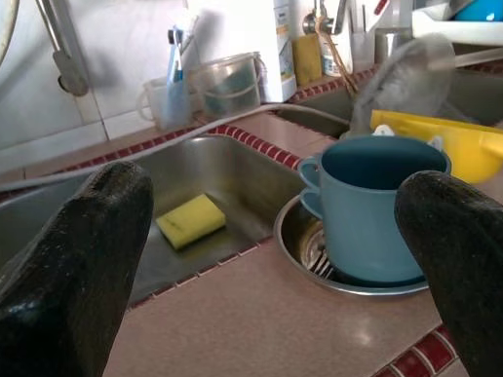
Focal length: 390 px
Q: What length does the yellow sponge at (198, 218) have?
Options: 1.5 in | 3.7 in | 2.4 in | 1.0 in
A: 3.7 in
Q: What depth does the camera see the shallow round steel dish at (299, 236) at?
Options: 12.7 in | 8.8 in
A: 12.7 in
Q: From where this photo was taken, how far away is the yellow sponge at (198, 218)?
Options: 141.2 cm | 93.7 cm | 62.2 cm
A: 62.2 cm
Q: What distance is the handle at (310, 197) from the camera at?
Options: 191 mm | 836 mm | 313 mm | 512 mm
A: 313 mm
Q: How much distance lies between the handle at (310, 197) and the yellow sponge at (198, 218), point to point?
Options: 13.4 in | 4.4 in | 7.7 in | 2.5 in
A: 13.4 in
